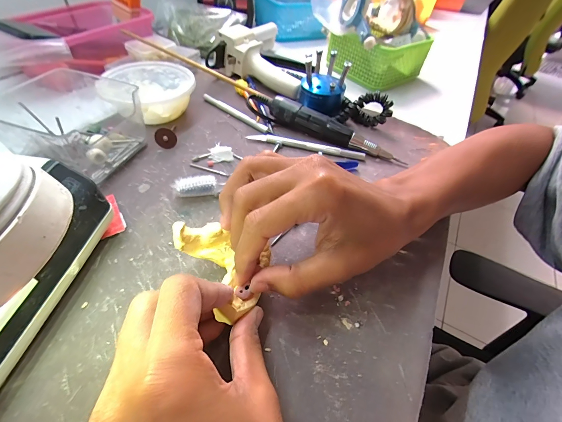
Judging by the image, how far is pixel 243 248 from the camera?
6.53 inches

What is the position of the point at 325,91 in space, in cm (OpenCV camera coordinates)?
(5.6, -15.0, 34.8)

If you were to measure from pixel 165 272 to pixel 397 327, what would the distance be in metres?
0.18

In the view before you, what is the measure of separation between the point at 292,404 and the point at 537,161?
12.21 inches

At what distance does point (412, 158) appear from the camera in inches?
13.12

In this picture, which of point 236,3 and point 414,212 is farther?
point 236,3

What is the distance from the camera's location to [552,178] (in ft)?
0.86

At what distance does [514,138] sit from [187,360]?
0.33m

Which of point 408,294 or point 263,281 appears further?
point 408,294

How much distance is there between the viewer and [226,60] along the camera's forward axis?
1.384 ft

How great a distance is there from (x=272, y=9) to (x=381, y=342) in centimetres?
61.2

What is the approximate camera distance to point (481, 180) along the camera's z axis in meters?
0.25

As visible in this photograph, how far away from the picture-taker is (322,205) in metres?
0.16

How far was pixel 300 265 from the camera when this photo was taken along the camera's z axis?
17.5 centimetres

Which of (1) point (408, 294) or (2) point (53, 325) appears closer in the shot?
(2) point (53, 325)

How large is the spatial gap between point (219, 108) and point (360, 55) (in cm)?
24.1

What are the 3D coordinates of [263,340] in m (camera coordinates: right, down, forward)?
(-0.012, 0.086, 0.185)

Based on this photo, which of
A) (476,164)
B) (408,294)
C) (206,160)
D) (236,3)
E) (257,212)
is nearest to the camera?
(257,212)

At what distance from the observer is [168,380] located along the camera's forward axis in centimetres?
9.8

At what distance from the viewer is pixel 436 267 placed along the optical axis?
0.23m

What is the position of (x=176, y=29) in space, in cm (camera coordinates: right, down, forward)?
(-17.3, -30.0, 45.9)

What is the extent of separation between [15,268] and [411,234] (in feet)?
0.70

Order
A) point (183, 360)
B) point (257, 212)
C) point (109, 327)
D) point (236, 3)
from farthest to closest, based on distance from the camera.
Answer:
point (236, 3), point (109, 327), point (257, 212), point (183, 360)
